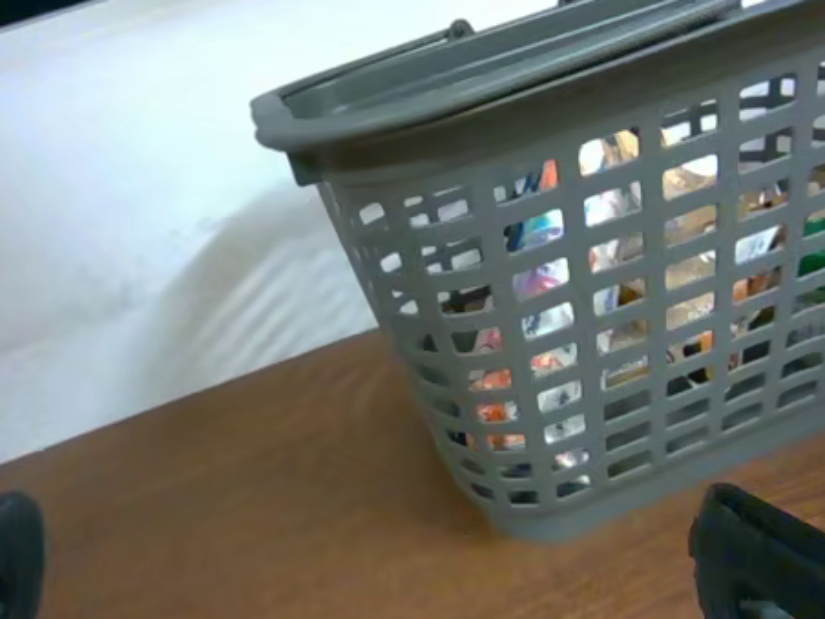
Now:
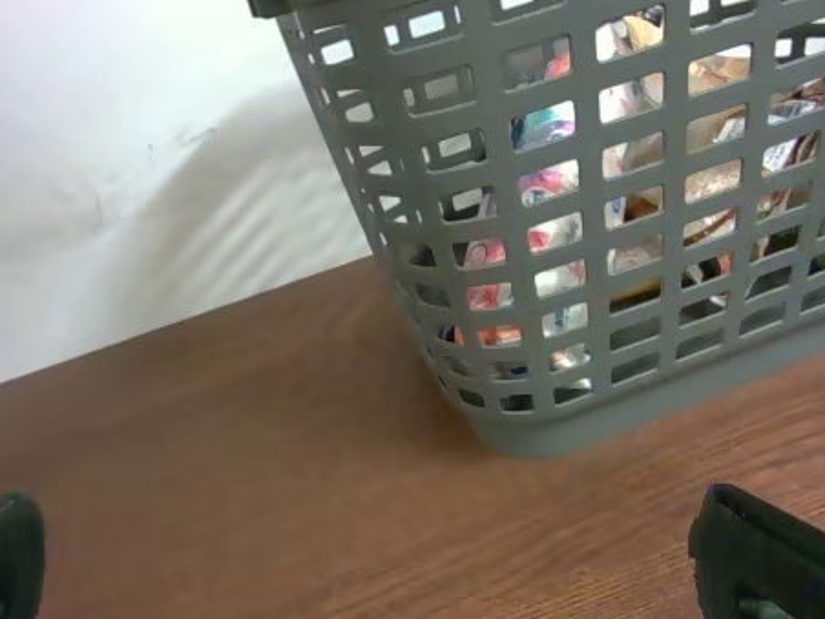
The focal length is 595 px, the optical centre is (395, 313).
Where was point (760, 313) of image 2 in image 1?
[739, 412]
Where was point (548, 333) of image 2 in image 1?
[550, 439]
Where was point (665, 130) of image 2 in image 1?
[647, 275]
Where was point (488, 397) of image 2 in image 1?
[497, 491]
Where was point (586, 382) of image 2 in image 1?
[586, 478]
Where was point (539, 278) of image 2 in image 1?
[541, 396]
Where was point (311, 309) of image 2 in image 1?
[325, 382]
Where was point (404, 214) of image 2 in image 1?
[421, 344]
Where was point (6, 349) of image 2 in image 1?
[35, 421]
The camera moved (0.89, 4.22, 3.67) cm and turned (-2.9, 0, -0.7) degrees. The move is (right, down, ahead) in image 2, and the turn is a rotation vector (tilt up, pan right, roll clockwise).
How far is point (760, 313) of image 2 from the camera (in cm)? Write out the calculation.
In image 1: (739, 412)
Lens distortion: small
With the camera's turn undone = (739, 412) rotated by (2.9, 0, 0.7) degrees = (735, 385)
Parallax in y = 385 - 313 = 72 px
Pixels from centre = 385 - 313 = 72 px
Depth = (focal length * move down - pixels from centre * move ahead) / parallax = (595 * 4.22 - 72 * 3.67) / 72 = (2510.9 - 264.24) / 72 = 2246.66 / 72 = 31.2 cm
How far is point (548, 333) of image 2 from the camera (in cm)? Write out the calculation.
In image 1: (550, 439)
Lens distortion: small
With the camera's turn undone = (550, 439) rotated by (2.9, 0, 0.7) degrees = (547, 410)
Parallax in y = 410 - 333 = 77 px
Pixels from centre = 410 - 313 = 97 px
Depth = (focal length * move down - pixels from centre * move ahead) / parallax = (595 * 4.22 - 97 * 3.67) / 77 = (2510.9 - 355.99) / 77 = 2154.91 / 77 = 28.0 cm
